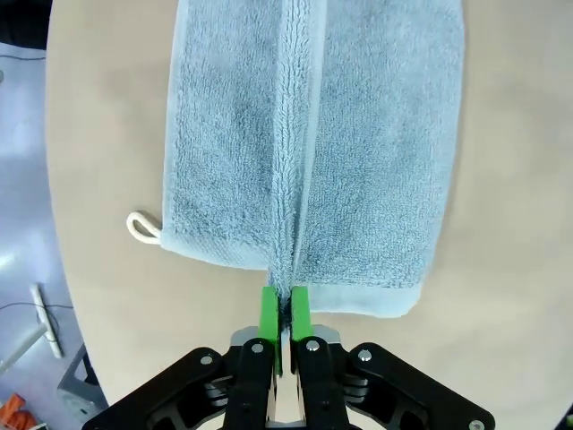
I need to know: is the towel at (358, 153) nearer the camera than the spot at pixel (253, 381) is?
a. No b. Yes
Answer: a.
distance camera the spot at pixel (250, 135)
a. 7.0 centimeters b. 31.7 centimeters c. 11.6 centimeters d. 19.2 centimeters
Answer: d.
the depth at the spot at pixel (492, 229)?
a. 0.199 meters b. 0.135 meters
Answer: a.
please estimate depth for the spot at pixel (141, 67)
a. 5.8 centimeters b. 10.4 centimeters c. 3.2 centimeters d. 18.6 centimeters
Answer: d.
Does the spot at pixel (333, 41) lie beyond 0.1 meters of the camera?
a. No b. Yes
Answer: b.
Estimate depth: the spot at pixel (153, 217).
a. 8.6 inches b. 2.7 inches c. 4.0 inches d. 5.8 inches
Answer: a.
